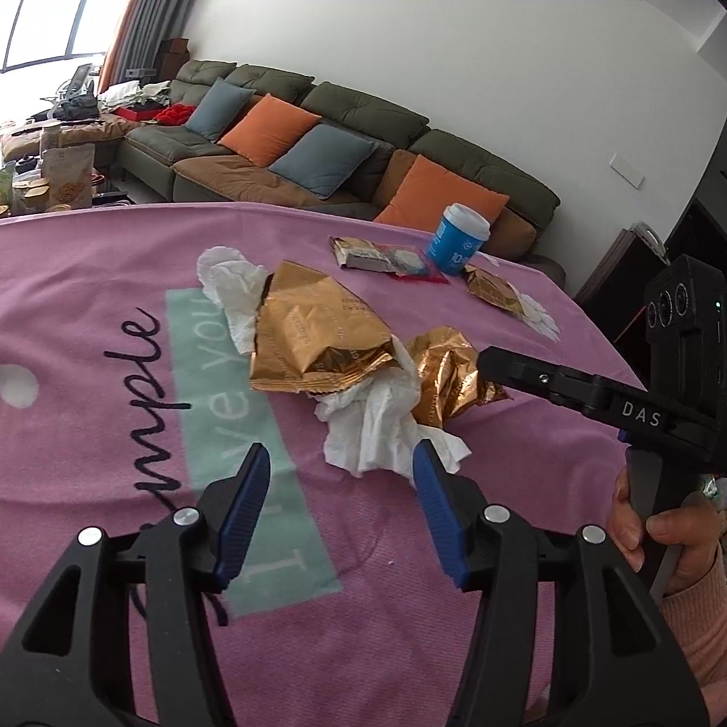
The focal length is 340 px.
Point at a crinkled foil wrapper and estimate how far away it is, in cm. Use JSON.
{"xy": [320, 339], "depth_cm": 16.9}
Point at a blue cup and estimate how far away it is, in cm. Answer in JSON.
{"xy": [463, 231], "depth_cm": 34.1}
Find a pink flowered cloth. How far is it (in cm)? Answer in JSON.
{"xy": [50, 296], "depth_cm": 15.4}
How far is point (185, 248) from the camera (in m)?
0.233
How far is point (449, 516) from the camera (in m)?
0.078
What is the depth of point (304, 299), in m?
0.186
